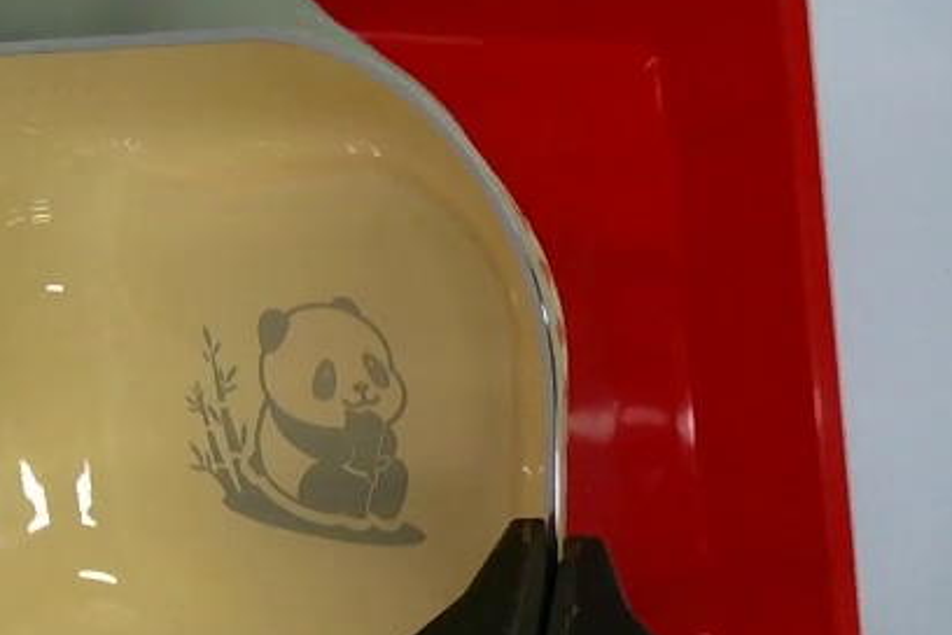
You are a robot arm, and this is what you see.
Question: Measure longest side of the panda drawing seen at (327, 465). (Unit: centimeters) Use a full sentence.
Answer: The actual length of the panda drawing seen at (327, 465) is close to 4.0 cm.

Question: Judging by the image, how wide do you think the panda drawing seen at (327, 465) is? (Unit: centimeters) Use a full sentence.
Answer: A grasp on the panda drawing seen at (327, 465) requires a jaw opening of about 2.5 cm.

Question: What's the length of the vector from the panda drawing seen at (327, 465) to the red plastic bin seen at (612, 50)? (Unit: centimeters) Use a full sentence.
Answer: Measured in 3D, the distance from the panda drawing seen at (327, 465) to the red plastic bin seen at (612, 50) is 26.0 cm.

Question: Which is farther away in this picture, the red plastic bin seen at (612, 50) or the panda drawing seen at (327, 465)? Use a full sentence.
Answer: Checking the red plastic bin seen at (612, 50) against the panda drawing seen at (327, 465), the farther from the camera turns out to be the red plastic bin.

